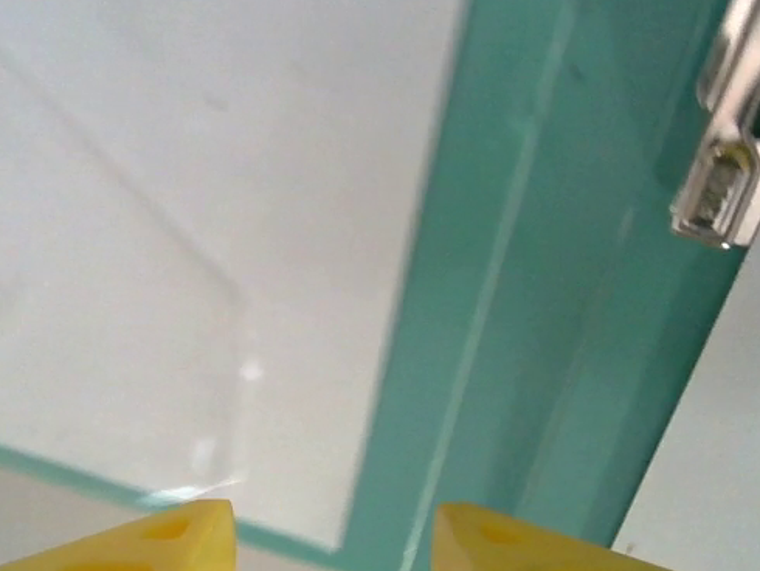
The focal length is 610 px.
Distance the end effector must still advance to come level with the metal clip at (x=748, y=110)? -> Roughly 0.033 meters ahead of the tips.
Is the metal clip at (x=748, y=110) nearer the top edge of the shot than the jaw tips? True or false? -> True.
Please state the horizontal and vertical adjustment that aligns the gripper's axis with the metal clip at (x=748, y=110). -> You'd move 0.066 meters right and 0.058 meters up.
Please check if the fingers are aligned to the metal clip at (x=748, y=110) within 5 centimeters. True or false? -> false
